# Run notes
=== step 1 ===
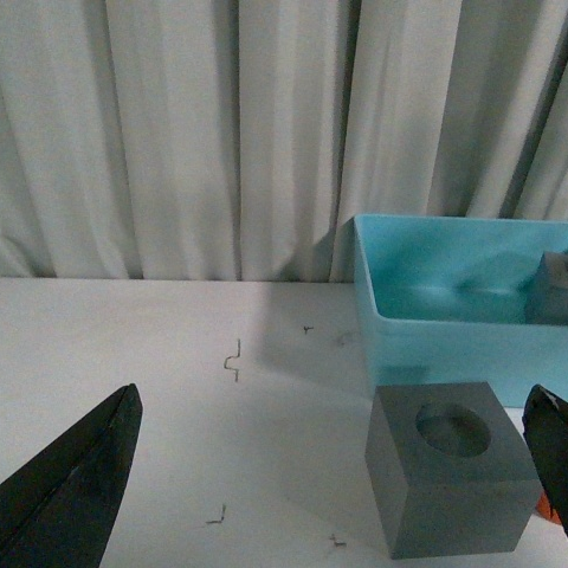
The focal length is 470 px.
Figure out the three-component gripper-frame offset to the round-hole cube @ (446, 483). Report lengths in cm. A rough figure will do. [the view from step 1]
9 right, then 18 down, then 11 forward
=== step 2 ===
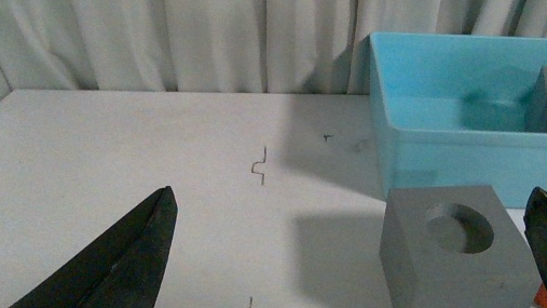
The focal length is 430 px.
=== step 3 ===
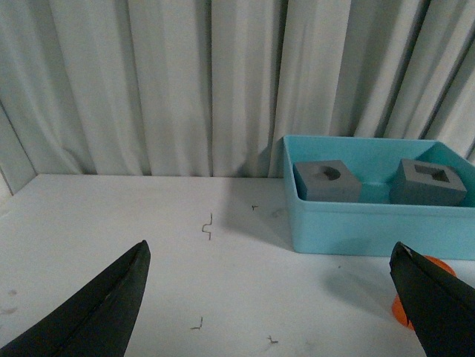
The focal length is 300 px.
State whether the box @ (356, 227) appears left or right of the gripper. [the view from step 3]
right
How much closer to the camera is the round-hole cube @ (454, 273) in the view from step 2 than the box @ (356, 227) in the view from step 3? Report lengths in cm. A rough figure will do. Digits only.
13
